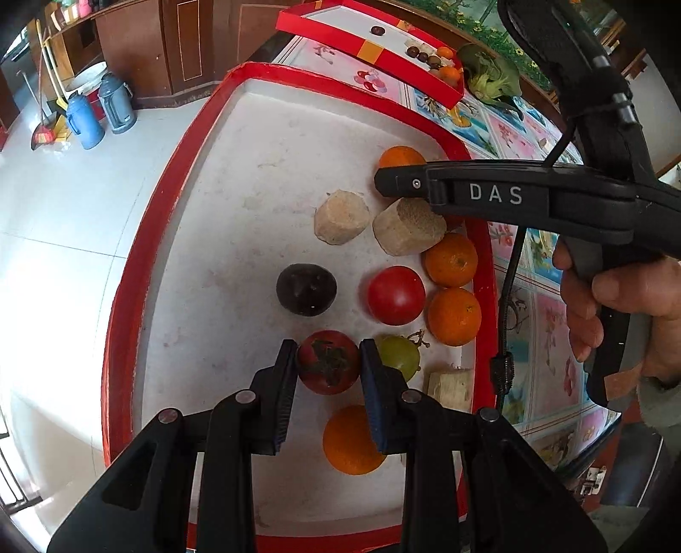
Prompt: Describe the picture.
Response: A black gripper holds a small round fruit over a shallow tray of mixed produce and pale chunks, with a hand gripping another black device at the right.

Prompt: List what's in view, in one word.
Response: Fruit, tray, gripper, chunks, tablecloth, hand, floor

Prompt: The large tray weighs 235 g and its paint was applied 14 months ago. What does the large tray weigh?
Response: 235 g

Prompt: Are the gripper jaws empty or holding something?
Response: The jaws are holding a dark red round fruit.

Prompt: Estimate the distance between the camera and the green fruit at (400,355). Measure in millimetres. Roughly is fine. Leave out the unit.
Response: 122

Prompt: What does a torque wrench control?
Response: How tightly a bolt is turned

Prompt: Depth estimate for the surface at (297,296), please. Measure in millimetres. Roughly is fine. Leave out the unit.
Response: 115

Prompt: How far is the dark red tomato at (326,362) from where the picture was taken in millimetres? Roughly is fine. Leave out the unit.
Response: 104

